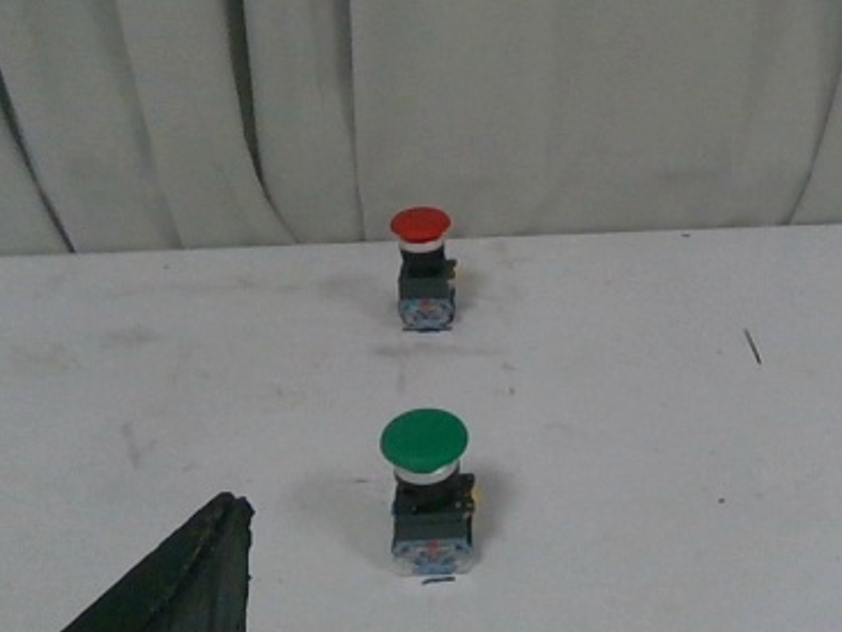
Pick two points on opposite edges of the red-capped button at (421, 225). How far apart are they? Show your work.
Actual size ≈ 3.6 cm
Edge pixels: (392, 225), (449, 225)
Apparent size = 449 - 392 = 57 px
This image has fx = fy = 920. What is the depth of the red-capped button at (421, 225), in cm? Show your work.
Depth = focal length · actual size / apparent size = 920 · 3.6 / 57 = 58.1 cm
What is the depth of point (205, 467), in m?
0.497
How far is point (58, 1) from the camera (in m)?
0.590
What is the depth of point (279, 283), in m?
0.661
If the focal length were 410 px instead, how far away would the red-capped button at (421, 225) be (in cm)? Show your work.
Depth = focal length · actual size / apparent size = 410 · 3.6 / 57 = 25.9 cm
